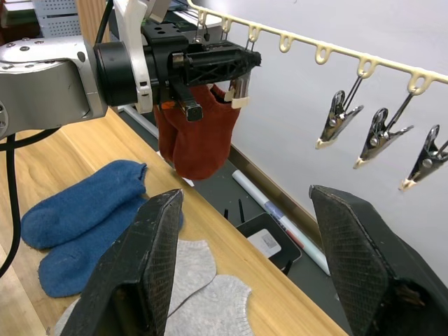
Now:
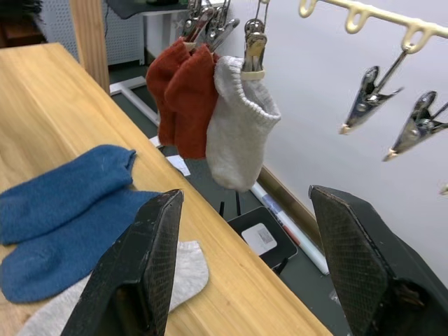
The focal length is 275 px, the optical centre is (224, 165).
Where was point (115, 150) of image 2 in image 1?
[128, 164]
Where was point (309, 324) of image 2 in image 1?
[307, 308]
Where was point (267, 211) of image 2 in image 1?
[270, 216]
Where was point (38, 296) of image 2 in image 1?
[72, 291]
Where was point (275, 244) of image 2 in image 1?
[279, 248]
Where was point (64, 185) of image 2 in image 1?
[87, 197]
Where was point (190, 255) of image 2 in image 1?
[200, 252]
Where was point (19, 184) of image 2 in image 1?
[49, 197]
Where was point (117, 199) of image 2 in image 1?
[133, 206]
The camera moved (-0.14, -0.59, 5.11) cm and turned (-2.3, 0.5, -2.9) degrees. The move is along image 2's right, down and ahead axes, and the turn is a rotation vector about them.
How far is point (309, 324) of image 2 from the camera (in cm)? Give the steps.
In image 1: (307, 308)
Lens distortion: small
Corrected for the turn = (307, 308) rotated by (2.3, -0.5, 2.9) degrees = (296, 298)
Shift in y = 298 - 324 = -26 px
Pixels from centre = 298 - 165 = 133 px
Depth = (focal length × move down - pixels from centre × move ahead) / shift = (275 × (-0.59) - 133 × 5.11) / (-26) = (-162.25 - 679.63) / (-26) = -841.88 / (-26) = 32.4 cm
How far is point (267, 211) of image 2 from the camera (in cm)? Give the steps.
In image 1: (270, 216)
Lens distortion: small
Corrected for the turn = (270, 216) rotated by (2.3, -0.5, 2.9) degrees = (265, 207)
Shift in y = 207 - 211 = -4 px, too small to triangulate
Depth ≈ 114.1 cm
